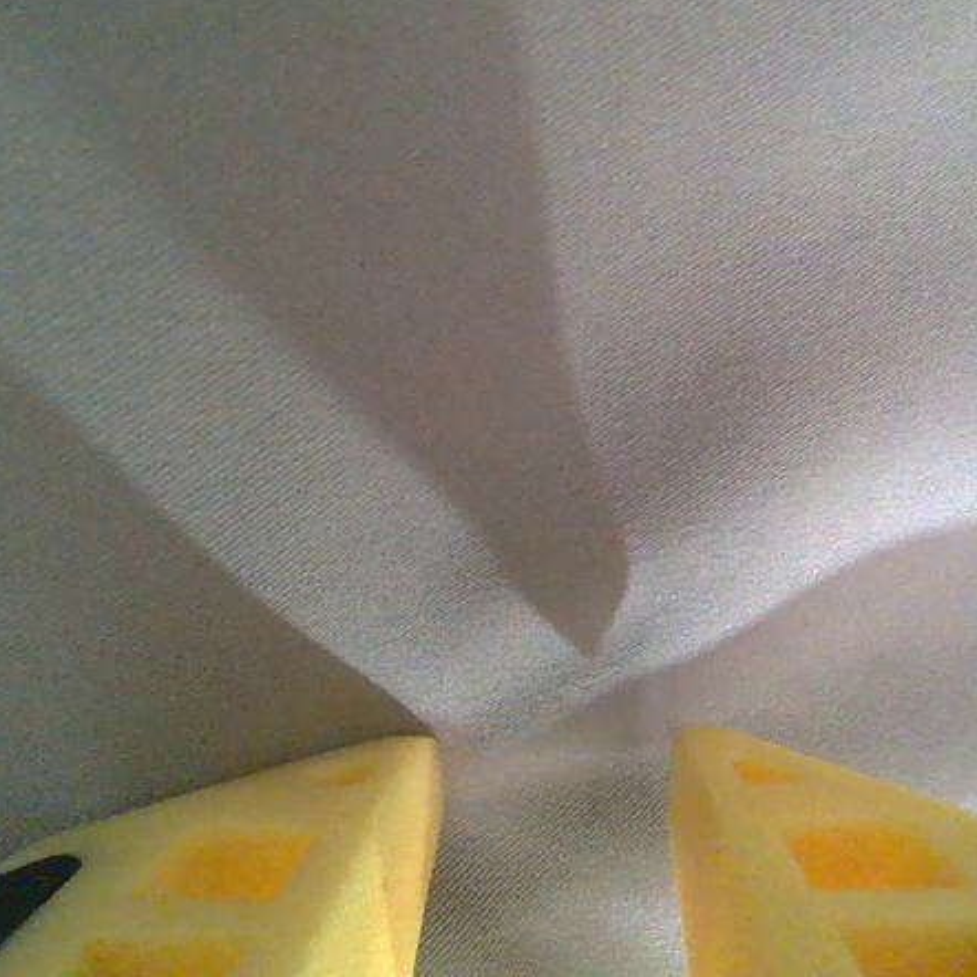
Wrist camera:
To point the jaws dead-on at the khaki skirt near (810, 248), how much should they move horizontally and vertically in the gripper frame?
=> right by 2.4 centimeters, then up by 5.4 centimeters
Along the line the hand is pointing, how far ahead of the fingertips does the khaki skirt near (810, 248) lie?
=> about 1.2 centimeters
